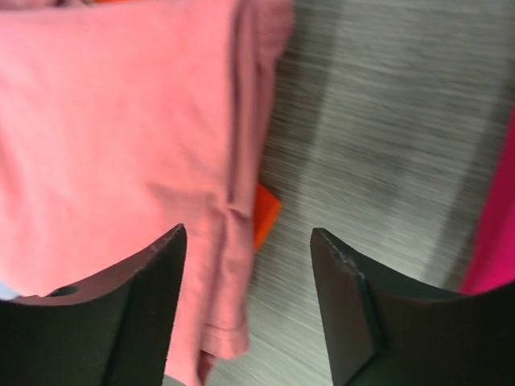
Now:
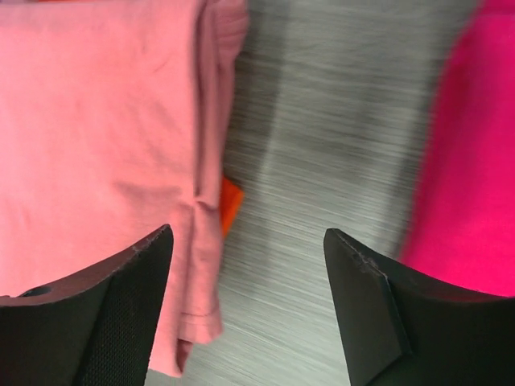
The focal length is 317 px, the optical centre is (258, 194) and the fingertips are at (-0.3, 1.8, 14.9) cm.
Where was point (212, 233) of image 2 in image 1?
[242, 243]
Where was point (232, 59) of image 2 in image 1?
[273, 59]
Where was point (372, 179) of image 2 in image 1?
[427, 197]
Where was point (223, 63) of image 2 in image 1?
[263, 64]
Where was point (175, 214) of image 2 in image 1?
[205, 220]
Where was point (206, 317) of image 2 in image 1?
[230, 331]
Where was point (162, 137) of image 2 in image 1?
[196, 140]
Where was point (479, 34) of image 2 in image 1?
out of view
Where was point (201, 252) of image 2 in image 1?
[231, 262]
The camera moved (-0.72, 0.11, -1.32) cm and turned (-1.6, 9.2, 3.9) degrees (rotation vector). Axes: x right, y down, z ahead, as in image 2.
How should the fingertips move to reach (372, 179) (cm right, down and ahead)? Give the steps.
Same point in image 1: (427, 197)
Lens distortion: small
With the camera's turn undone = (427, 197) rotated by (1.6, -9.2, -3.9) degrees = (366, 179)
Parallax in x = 366 - 372 = -6 px, too small to triangulate
Depth: about 17.6 cm
Right of the camera = (x - centre x) * depth / focal length = (372 - 258) * 17.6 / 317 = 6.3 cm
Down from the camera = (y - centre y) * depth / focal length = (179 - 194) * 17.6 / 317 = -0.8 cm
Offset = (right, down, depth) - fingertips = (6.3, -0.8, 17.6) - (-0.3, 1.8, 14.9) = (6.6, -2.6, 2.7) cm
Would the fingertips close on that exact spot? no
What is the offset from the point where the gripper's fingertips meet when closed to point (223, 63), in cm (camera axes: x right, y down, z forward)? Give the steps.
Same point in image 1: (263, 64)
Lens distortion: small
With the camera's turn undone = (263, 64) rotated by (1.6, -9.2, -3.9) degrees = (202, 53)
Parallax in x = 202 - 223 = -21 px
Pixels from centre = 202 - 258 = -56 px
Depth = (focal length * move right - pixels from centre * move ahead) / parallax = (317 * (-0.72) - (-56) * (-1.32)) / (-21) = (-228.24 - 73.92) / (-21) = -302.16 / (-21) = 14.4 cm
Right of the camera = (x - centre x) * depth / focal length = (223 - 258) * 14.4 / 317 = -1.6 cm
Down from the camera = (y - centre y) * depth / focal length = (63 - 194) * 14.4 / 317 = -6.0 cm
Offset = (right, down, depth) - fingertips = (-1.6, -6.0, 14.4) - (-0.3, 1.8, 14.9) = (-1.3, -7.8, -0.5) cm
Would the fingertips close on that exact spot? no
